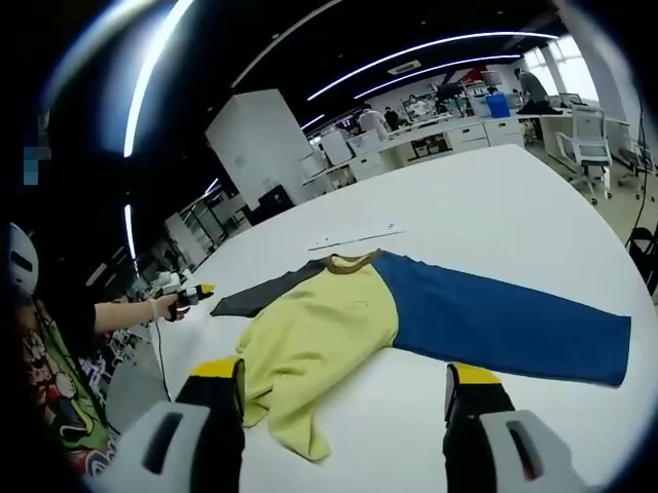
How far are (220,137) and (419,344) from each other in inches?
142.04

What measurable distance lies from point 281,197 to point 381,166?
134.7 cm

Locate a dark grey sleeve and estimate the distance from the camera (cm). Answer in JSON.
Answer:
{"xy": [262, 293], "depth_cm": 54.3}

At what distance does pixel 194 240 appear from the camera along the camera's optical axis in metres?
4.738

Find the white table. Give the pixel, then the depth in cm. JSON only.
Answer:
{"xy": [494, 205], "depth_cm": 36.0}

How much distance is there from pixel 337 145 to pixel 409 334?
7.896 feet

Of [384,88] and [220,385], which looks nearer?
[220,385]

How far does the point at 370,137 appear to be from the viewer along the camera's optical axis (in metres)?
2.096

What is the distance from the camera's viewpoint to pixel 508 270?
0.232 metres

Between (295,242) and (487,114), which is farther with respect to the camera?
(487,114)

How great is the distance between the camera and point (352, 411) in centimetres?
19.4

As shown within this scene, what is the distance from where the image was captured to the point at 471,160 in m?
0.629

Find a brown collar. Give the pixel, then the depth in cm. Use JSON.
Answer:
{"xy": [350, 264], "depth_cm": 44.0}

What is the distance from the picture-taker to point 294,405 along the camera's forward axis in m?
0.202

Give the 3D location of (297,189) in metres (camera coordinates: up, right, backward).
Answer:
(1.011, -0.620, -2.854)

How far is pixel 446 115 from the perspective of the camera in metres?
3.760

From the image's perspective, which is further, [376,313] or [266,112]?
[266,112]

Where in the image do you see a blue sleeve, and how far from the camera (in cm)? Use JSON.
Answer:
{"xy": [494, 318], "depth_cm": 19.6}

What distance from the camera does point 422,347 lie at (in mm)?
221

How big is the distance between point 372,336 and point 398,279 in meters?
0.113

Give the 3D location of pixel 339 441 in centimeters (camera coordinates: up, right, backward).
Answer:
(-18.5, -0.3, -16.7)
